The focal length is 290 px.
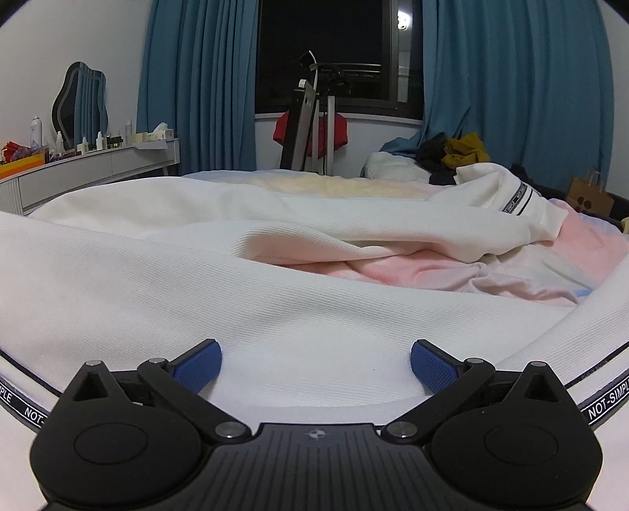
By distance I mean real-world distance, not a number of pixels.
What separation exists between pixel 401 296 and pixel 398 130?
5.076 feet

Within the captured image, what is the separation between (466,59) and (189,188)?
5.309 ft

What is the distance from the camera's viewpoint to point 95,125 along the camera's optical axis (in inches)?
45.89

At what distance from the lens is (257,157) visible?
1.677m

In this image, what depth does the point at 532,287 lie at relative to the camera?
218 millimetres

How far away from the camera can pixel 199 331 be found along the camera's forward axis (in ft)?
0.494

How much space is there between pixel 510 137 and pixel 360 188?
1.396m

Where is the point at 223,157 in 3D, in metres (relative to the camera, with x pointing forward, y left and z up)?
(1.617, 0.566, 0.701)

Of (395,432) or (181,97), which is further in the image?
(181,97)

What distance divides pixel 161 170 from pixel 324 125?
1.058 meters

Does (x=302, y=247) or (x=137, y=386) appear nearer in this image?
(x=137, y=386)

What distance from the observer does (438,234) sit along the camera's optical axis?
0.927 feet

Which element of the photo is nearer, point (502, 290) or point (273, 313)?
point (273, 313)

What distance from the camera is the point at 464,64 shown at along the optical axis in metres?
1.109

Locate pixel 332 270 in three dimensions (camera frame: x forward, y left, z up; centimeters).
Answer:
(25.6, -1.3, 0.3)

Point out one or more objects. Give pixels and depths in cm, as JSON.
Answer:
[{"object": "white ribbed track pants", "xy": [275, 306], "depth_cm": 16.6}]

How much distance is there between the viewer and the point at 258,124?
5.216ft

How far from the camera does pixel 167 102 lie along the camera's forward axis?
59.33 inches
